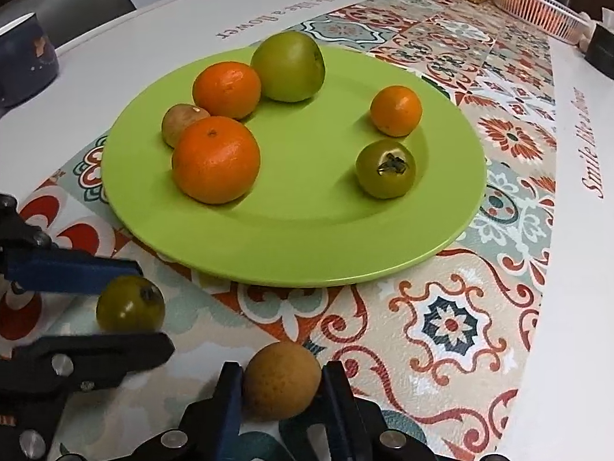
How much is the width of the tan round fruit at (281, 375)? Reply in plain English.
Width-wise, the tan round fruit at (281, 375) comes in at 0.9 in.
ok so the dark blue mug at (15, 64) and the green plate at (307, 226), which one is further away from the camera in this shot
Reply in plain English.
Between the green plate at (307, 226) and the dark blue mug at (15, 64), the one that lies farther from the camera is the dark blue mug.
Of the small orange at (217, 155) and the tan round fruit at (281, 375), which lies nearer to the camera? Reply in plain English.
Checking the small orange at (217, 155) against the tan round fruit at (281, 375), the one with less depth is the tan round fruit.
